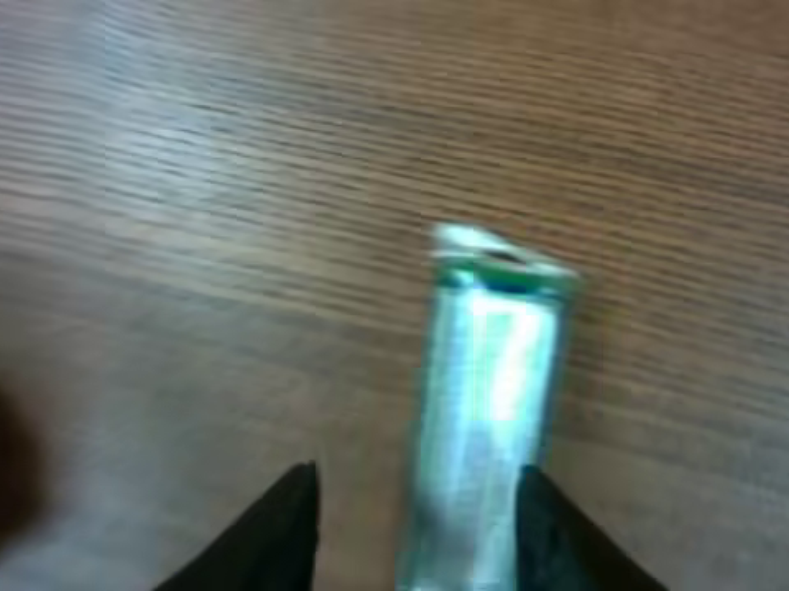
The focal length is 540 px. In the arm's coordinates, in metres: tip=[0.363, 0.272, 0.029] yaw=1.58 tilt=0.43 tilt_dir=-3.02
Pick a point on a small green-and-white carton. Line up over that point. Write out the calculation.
Small green-and-white carton: at (490, 412)
Where the gripper would land: (423, 434)
Error right in the image ≈ 0.014 m
Error up in the image ≈ 0.011 m
Image right, in the arm's axes = (cos(yaw), sin(yaw)) = (cos(1.58), sin(1.58)) = (-0.009, 1.000)
Image up, in the arm's axes = (-sin(yaw), cos(yaw)) = (-1.000, -0.009)
Move = error right × image right + error up × image up = 0.014 × (-0.009, 1.000) + 0.011 × (-1.000, -0.009) = (-0.011, 0.014) m
Target = tip + move = (0.363, 0.272) + (-0.011, 0.014) = (0.352, 0.286) m
Length of the move = √((-0.011)² + 0.014²) = 0.018 m
Already lined up (within 0.02 m)? 0.018 < 0.02, so yes
